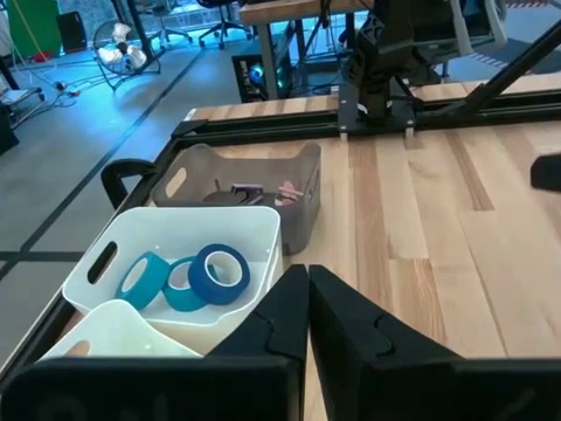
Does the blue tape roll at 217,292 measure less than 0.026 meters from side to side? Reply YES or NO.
NO
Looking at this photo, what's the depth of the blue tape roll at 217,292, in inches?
14.8
